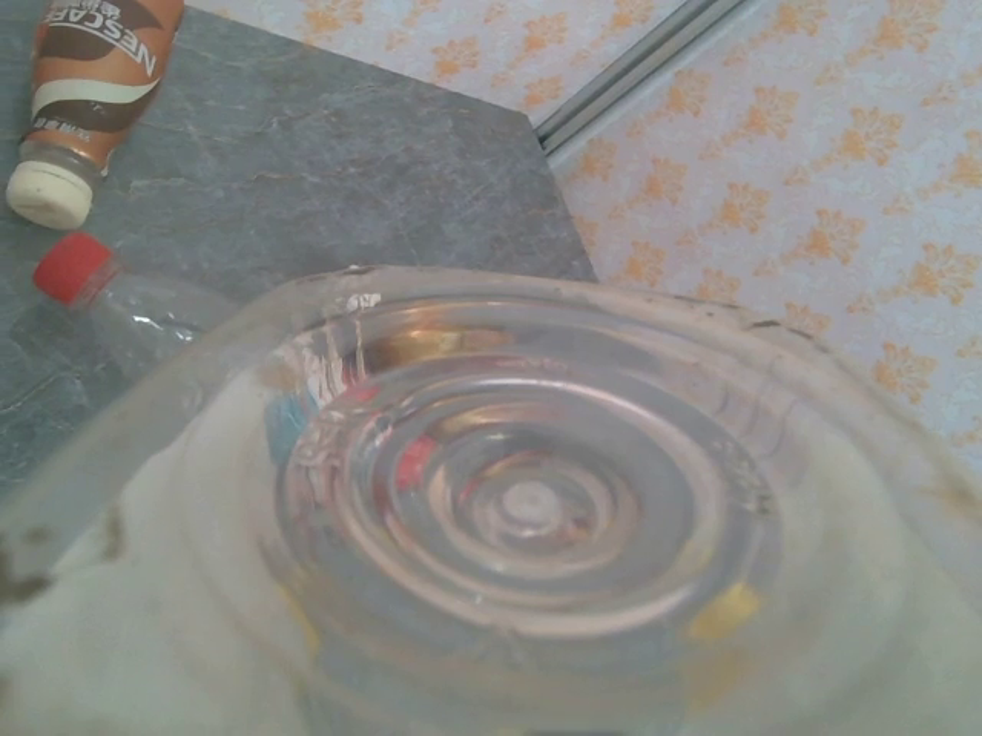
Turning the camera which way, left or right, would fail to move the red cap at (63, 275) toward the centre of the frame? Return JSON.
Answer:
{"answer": "right"}
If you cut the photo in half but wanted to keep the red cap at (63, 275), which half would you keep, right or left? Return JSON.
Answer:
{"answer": "left"}
